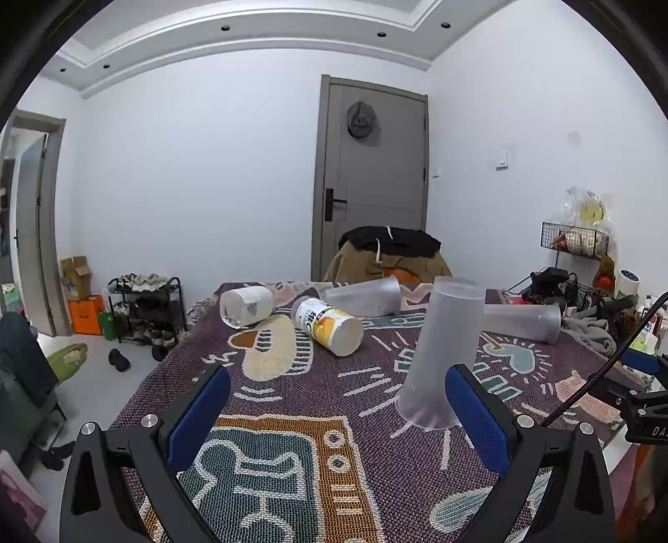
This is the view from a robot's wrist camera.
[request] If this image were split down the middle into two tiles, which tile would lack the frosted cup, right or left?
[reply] Left.
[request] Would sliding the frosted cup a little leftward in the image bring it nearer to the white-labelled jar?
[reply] Yes.
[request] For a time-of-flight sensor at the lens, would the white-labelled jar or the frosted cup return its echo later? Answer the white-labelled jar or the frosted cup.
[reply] The white-labelled jar.
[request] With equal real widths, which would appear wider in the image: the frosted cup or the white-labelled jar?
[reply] The frosted cup.
